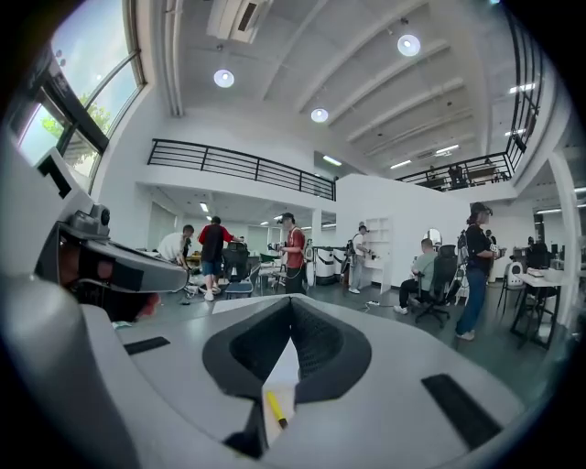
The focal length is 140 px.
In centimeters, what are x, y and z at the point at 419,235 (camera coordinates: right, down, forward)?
(272.7, 8.5, 238.4)

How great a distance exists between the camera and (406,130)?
12.021 ft

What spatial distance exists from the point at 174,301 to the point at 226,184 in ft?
8.97

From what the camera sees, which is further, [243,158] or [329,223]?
[329,223]

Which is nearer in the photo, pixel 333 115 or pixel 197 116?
pixel 197 116

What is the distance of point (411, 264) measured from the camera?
8.125 feet

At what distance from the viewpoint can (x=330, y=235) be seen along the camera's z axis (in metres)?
6.68

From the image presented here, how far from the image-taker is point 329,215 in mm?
5110

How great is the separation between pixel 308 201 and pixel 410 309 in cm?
366.5

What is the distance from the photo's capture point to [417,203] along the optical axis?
2449 millimetres

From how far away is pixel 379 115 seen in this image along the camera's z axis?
363.3cm

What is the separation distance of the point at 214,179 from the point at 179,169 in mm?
936

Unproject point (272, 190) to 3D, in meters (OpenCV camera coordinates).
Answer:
(-0.591, -1.155, 3.692)

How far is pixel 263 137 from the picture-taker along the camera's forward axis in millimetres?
3766

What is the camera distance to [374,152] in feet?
17.23

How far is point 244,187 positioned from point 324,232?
4786 mm

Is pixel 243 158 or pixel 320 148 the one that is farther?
pixel 320 148
